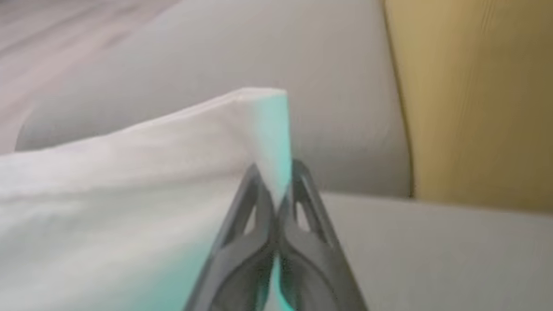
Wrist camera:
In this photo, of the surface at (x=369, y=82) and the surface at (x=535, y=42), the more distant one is the surface at (x=369, y=82).
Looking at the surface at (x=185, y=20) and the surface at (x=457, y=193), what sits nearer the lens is the surface at (x=457, y=193).
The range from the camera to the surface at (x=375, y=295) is 0.313m.
